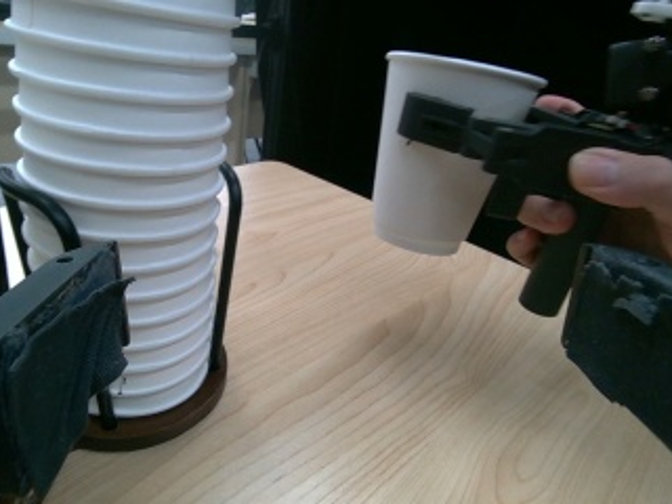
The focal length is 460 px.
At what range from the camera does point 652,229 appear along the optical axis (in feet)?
0.807

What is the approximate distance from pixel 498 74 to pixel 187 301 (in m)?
0.194

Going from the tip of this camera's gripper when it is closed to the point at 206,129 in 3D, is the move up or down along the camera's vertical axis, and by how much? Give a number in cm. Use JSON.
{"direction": "up", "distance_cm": 5.7}

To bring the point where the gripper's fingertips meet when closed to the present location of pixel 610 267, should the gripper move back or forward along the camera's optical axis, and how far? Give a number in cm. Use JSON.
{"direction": "back", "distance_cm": 2.9}

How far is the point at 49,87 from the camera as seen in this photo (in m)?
0.149

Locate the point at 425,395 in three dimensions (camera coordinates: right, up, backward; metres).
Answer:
(0.055, -0.089, -0.288)

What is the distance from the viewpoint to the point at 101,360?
0.263 feet

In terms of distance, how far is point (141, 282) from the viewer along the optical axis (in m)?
0.188

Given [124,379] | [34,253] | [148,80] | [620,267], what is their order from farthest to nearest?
1. [124,379]
2. [34,253]
3. [148,80]
4. [620,267]

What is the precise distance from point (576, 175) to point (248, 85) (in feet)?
6.145

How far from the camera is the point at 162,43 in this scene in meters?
0.152

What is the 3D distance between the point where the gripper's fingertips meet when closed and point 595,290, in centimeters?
5.4

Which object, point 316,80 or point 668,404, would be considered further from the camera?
point 316,80

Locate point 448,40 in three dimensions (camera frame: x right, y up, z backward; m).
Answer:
(0.278, 0.529, -1.165)

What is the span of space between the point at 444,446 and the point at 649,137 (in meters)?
0.182

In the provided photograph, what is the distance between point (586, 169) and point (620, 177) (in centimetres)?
1.4

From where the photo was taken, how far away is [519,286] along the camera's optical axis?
439 millimetres

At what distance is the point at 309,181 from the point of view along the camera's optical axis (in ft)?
2.028

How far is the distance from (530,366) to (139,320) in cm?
26.7

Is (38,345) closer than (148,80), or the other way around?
(38,345)

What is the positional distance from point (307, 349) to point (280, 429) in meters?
0.071

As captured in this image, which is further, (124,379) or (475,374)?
(475,374)

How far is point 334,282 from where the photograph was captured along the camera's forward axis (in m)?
0.393

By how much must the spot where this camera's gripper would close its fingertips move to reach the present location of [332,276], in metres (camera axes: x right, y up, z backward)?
(-0.003, -0.014, -0.288)

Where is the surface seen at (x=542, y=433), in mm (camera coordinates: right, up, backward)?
(121, -107, -277)

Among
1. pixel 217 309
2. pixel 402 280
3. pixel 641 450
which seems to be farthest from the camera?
pixel 402 280

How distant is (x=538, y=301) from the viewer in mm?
277
